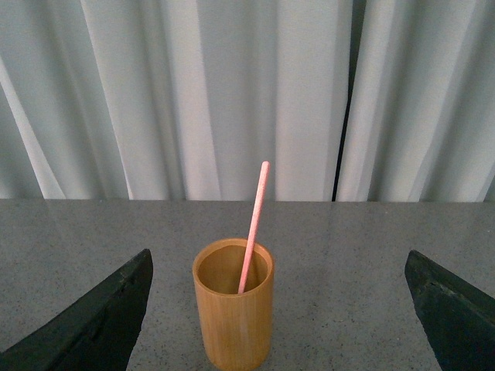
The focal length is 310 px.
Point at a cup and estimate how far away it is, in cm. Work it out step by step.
Pixel: (234, 320)
Endpoints: (197, 304), (271, 304)
Size in the image = 271 − 197 = 74 px
True size ≈ 7.4 cm
Distance from the camera = focal length × true size / size in the image = 310 × 7.4 / 74 = 31.0 cm
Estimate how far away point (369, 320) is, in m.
0.393
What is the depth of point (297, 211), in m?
0.616
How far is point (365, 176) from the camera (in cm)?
61.9
